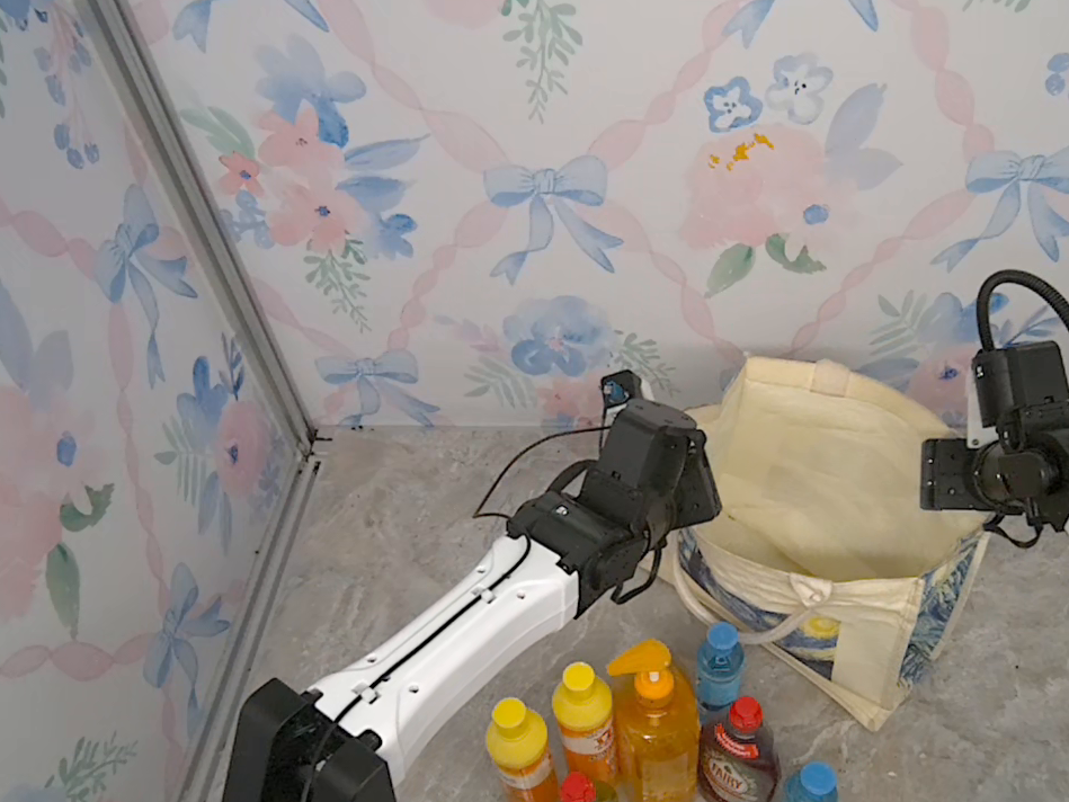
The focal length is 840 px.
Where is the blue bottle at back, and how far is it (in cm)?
(720, 667), 85.9 cm
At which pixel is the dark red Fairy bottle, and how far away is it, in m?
(739, 771), 0.803 m
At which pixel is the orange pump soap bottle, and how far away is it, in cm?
(658, 722), 79.1 cm
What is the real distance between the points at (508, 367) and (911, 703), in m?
0.69
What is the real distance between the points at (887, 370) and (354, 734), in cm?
93.1
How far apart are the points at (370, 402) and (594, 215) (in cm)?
45.3
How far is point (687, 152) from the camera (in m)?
0.96
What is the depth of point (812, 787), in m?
0.74
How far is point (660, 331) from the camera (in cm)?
113.7
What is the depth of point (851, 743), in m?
0.94
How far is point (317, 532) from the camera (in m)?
1.13
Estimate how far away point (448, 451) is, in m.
1.22
